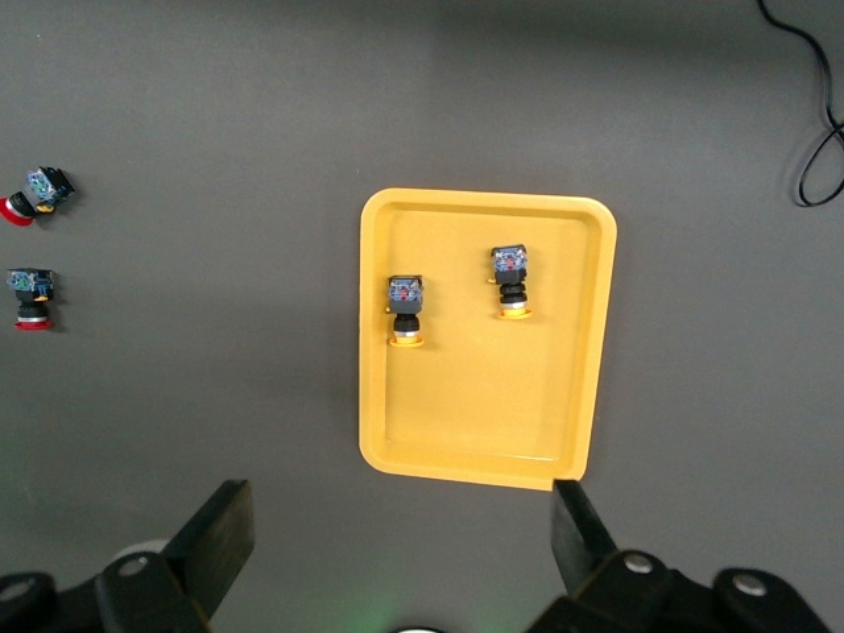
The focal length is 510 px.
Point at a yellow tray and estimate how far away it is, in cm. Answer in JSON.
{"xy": [491, 402], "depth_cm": 60.3}
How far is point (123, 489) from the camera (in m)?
0.71
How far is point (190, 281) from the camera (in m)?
0.62
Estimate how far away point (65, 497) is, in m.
0.73
